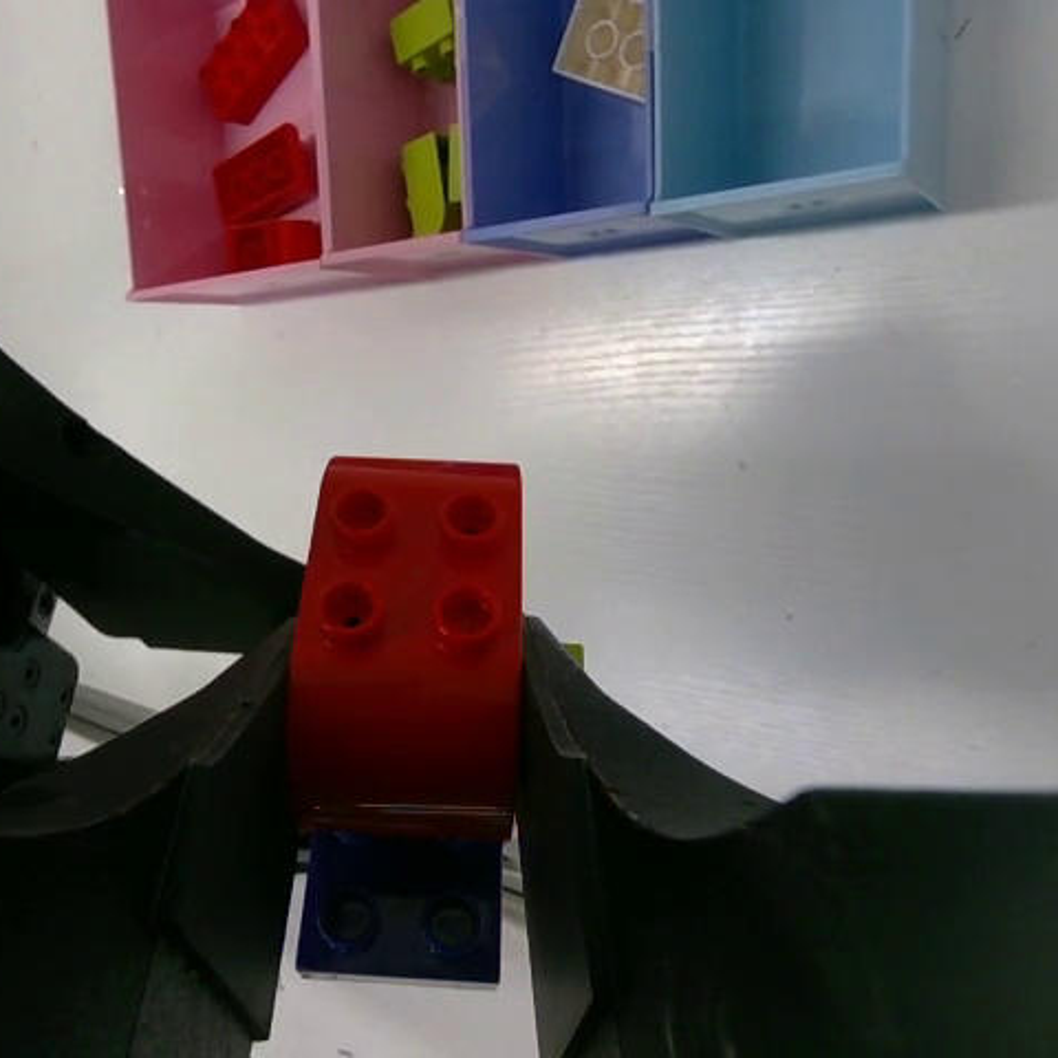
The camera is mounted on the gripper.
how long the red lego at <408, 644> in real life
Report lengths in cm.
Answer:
~5.5 cm
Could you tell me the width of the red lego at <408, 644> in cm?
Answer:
~3.1 cm
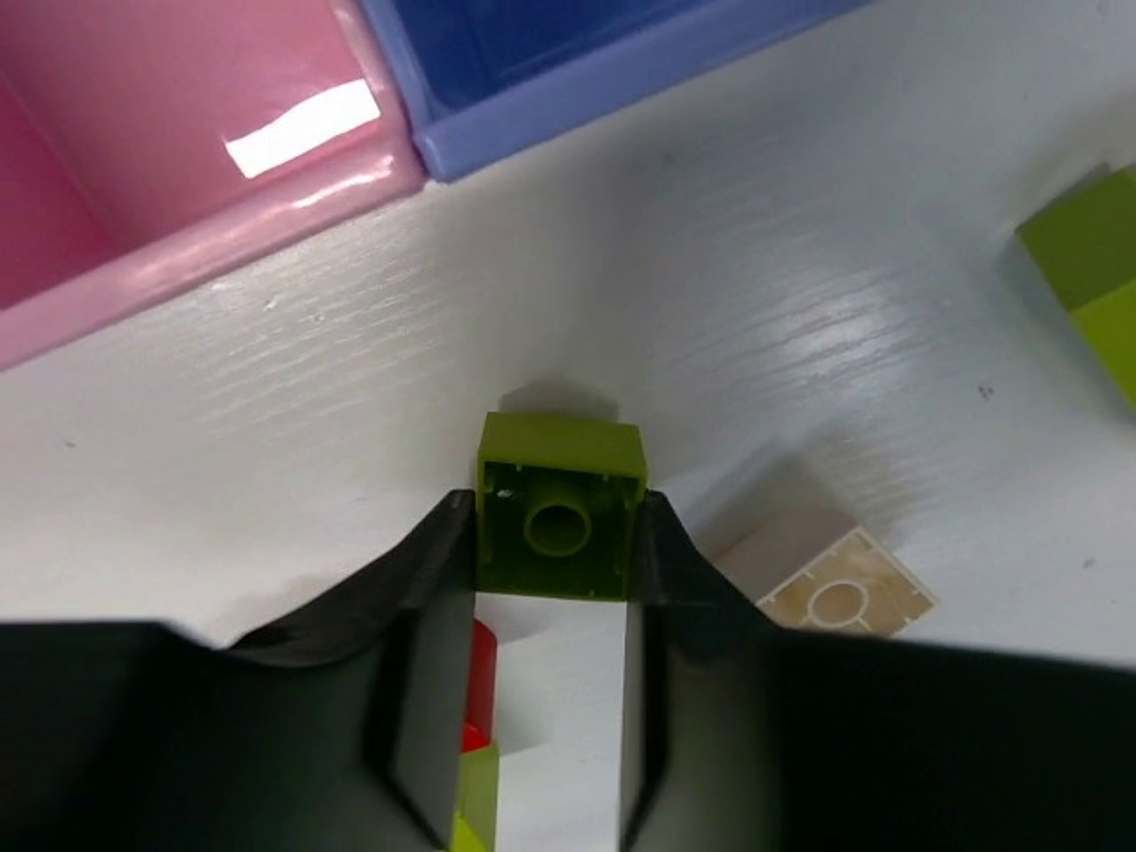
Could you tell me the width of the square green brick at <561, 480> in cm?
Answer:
~3.0 cm
